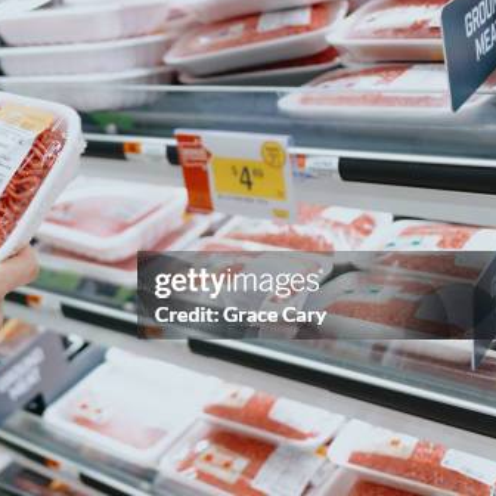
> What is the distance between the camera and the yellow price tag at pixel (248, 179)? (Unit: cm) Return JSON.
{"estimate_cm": 113.8}
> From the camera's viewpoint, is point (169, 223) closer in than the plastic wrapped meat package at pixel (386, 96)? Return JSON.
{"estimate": false}
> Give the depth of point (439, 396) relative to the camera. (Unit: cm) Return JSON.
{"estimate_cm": 107.7}
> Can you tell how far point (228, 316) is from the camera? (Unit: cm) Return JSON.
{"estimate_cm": 123.8}
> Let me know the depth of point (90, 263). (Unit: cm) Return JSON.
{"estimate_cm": 141.2}
